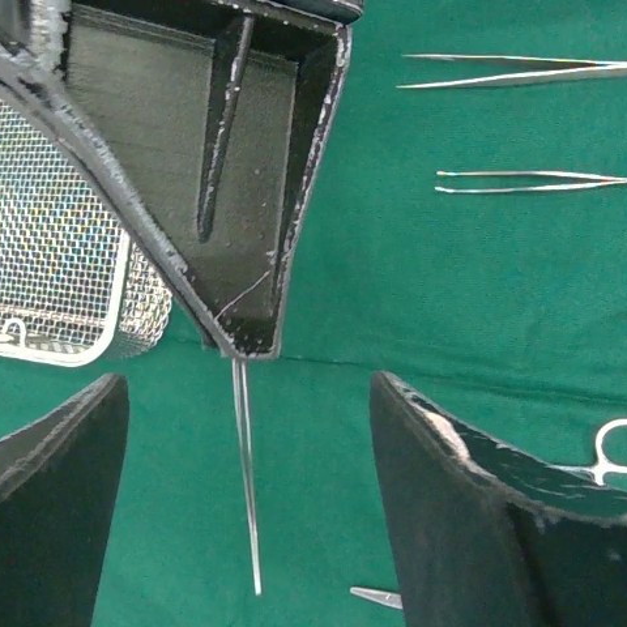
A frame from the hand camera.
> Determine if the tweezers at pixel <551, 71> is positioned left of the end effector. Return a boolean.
false
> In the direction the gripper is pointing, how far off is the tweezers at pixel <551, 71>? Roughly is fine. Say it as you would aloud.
one hundred eighty-seven millimetres
